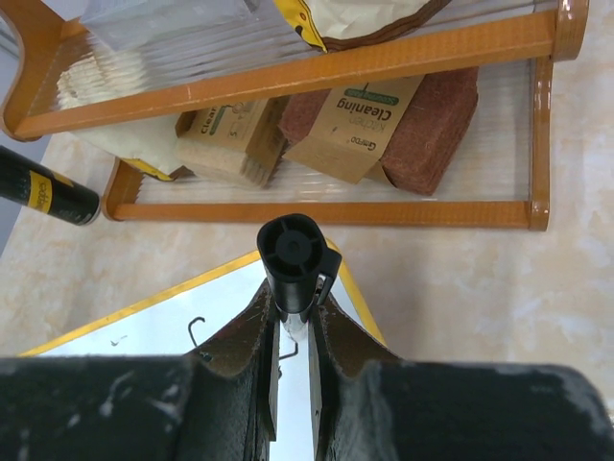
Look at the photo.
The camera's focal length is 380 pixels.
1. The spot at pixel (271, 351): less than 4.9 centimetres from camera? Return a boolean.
false
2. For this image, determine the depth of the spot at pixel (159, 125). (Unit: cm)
38.7 centimetres
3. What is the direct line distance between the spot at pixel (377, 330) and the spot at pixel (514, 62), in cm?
29.6 centimetres
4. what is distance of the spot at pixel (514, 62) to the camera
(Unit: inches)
13.7 inches
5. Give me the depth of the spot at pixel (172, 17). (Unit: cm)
30.3 centimetres
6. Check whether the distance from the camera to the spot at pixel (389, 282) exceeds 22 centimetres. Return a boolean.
true
